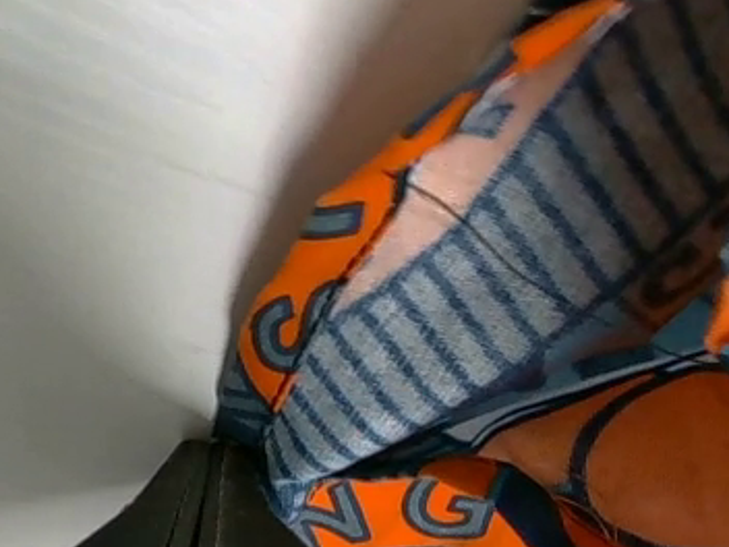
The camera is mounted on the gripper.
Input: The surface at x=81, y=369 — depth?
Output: The camera is separated from the surface at x=81, y=369 by 11.5 cm.
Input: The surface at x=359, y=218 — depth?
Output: The camera is separated from the surface at x=359, y=218 by 11.3 cm.
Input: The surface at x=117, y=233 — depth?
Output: The camera is separated from the surface at x=117, y=233 by 10.2 cm.
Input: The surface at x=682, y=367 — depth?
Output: The camera is separated from the surface at x=682, y=367 by 11.3 cm.
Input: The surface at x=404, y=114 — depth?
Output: The camera is separated from the surface at x=404, y=114 by 10.9 cm.
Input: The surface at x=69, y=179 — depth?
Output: The camera is separated from the surface at x=69, y=179 by 9.4 cm.
